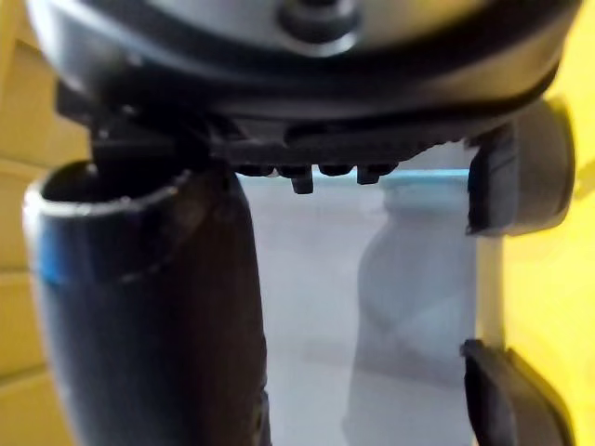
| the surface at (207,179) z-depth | 0.055 m |
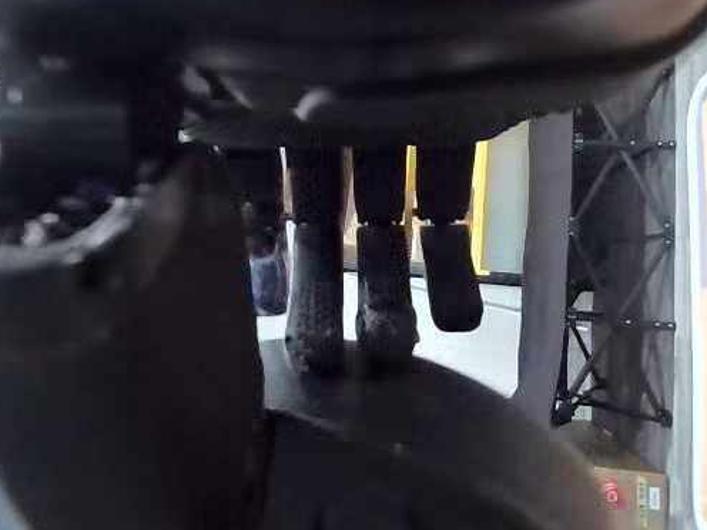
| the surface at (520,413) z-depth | 0.100 m |
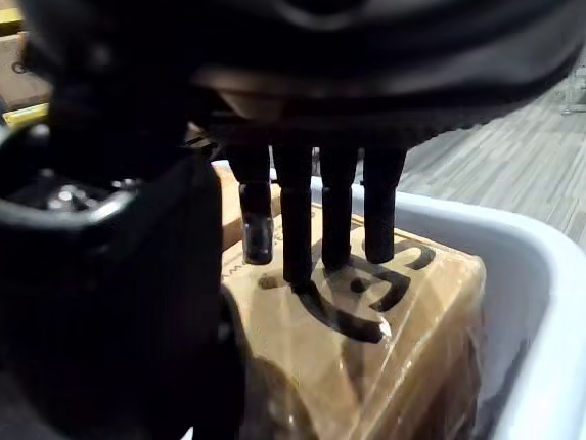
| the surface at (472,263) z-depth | 0.117 m |
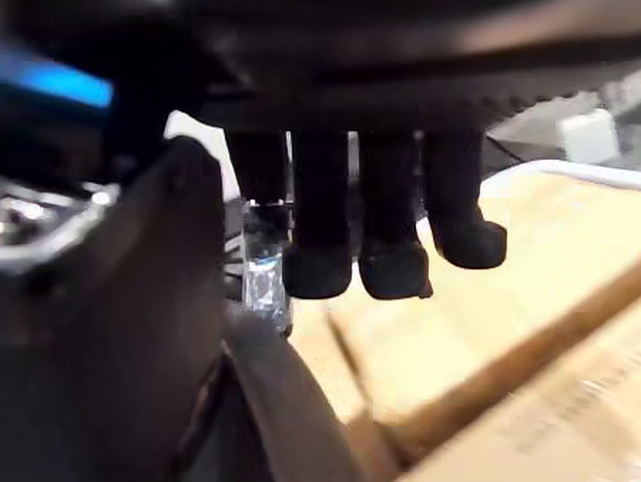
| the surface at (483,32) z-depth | 0.047 m |
